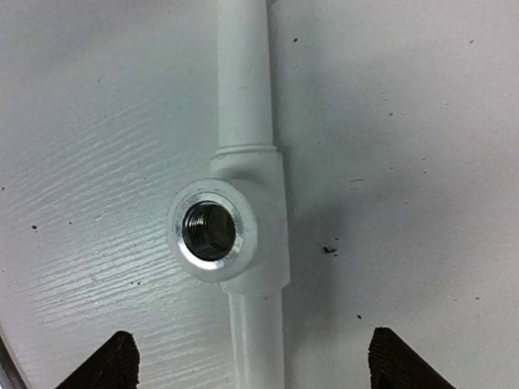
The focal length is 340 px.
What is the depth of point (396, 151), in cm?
17.8
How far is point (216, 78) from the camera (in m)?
0.177
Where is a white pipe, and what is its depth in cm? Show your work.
Pixel: (245, 99)
Edges: (218, 62), (269, 61)
Size in pixels = sqrt((269 - 218)^2 + (62 - 61)^2) = 51 px
Physical size ≈ 2.7 cm
Distance from the camera = focal length * physical size / size in pixels = 340 * 2.7 / 51 = 18.0 cm
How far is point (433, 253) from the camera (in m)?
0.176
